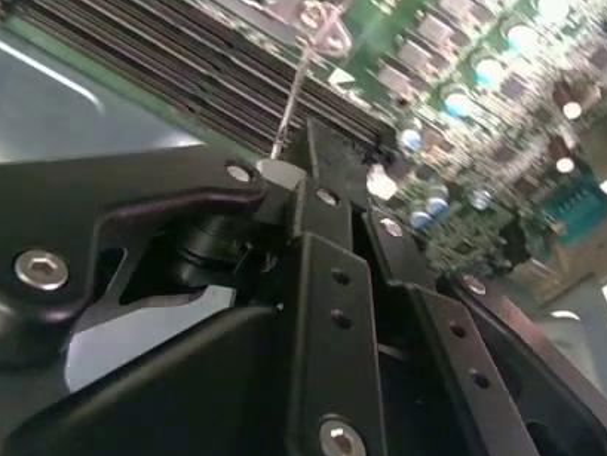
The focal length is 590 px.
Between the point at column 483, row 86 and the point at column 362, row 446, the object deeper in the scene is the point at column 483, row 86.
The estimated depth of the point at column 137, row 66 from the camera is 21 centimeters.
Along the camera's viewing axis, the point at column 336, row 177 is 14 centimeters out.
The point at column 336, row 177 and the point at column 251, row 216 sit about 3 centimeters from each other.
